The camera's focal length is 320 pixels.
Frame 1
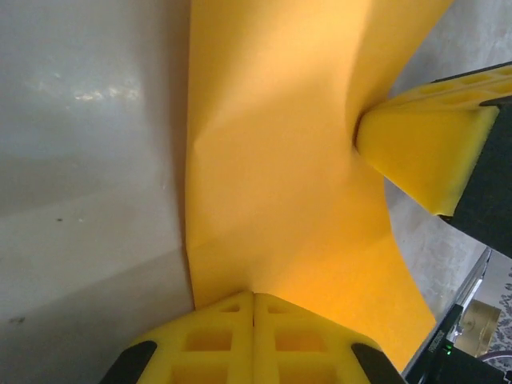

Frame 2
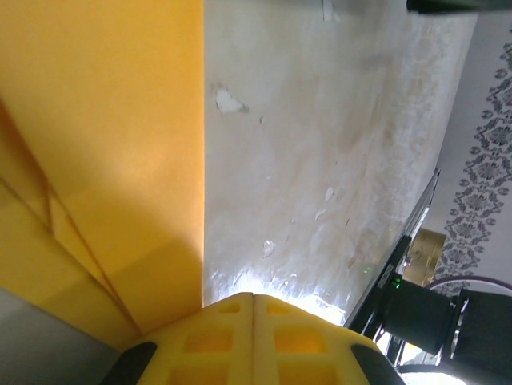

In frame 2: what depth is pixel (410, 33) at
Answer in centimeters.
about 17.5 cm
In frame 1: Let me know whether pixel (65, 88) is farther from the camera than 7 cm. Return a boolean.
false
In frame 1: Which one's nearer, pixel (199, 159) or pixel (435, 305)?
pixel (199, 159)
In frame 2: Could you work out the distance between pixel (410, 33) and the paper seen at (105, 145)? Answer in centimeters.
about 18.9 cm
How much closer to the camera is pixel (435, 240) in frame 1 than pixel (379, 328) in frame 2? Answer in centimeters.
7.8 cm
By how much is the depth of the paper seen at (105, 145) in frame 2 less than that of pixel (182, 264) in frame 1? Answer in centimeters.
2.4 cm
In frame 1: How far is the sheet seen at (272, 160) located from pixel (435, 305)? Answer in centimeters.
about 32.1 cm
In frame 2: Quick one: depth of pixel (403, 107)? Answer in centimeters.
about 21.0 cm
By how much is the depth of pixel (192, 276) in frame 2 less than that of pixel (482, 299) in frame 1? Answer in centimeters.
51.7 cm
